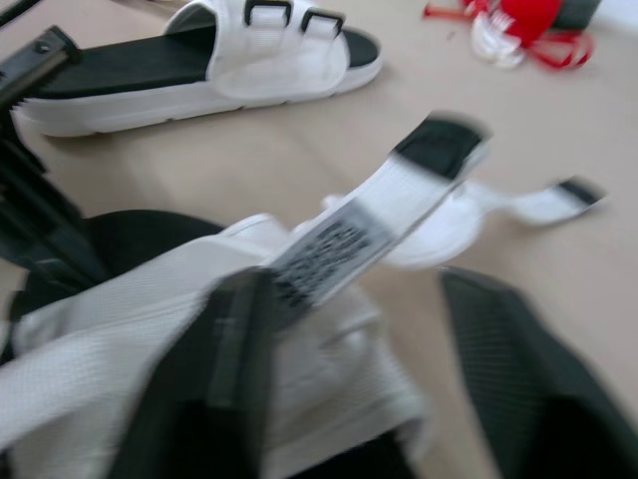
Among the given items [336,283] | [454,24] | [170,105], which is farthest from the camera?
[454,24]

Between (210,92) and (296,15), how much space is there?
75 millimetres

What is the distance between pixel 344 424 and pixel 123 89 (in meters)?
0.237

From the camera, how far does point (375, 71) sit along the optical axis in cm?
31.9

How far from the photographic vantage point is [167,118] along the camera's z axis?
25.7 centimetres

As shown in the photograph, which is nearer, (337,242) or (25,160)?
(337,242)

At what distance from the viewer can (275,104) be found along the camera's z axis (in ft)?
0.936

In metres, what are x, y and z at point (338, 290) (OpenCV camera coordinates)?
(0.005, 0.013, 0.104)

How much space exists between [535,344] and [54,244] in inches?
6.22

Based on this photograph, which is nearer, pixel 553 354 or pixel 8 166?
pixel 553 354

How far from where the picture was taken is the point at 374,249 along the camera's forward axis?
10.9 cm

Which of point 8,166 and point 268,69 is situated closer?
point 8,166

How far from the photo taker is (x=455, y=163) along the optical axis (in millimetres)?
117

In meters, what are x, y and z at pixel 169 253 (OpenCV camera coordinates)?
(-0.060, 0.004, 0.154)

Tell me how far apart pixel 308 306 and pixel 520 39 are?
42.8cm

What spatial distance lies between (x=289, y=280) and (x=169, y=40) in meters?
0.259

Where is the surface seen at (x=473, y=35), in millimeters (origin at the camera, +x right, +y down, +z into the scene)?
(168, -226, 410)

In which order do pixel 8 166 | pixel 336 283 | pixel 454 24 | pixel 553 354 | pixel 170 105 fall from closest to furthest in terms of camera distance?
1. pixel 553 354
2. pixel 336 283
3. pixel 8 166
4. pixel 170 105
5. pixel 454 24

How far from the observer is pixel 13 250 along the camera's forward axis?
137mm

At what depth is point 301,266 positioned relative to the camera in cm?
10.6

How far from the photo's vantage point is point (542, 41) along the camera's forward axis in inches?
15.90

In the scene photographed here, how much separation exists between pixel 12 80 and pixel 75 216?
0.176ft

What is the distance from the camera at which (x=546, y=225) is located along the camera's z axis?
23.0cm
